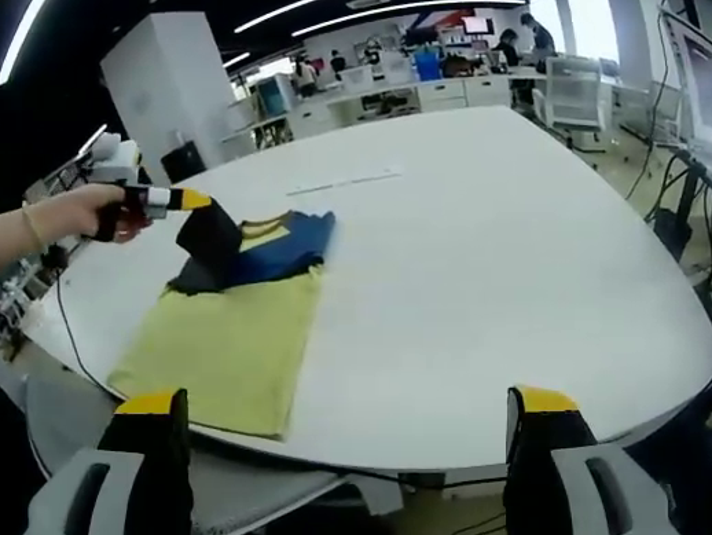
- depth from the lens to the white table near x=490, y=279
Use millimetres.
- Estimated at 326 millimetres.
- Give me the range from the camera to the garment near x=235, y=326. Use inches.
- About 15.0 inches from the camera.
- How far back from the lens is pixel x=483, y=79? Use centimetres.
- The depth is 184.2 centimetres.
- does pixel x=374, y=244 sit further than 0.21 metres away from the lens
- yes
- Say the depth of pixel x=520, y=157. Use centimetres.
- Roughly 55.0 centimetres.
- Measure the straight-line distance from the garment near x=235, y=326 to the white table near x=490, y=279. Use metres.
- roughly 0.342 metres
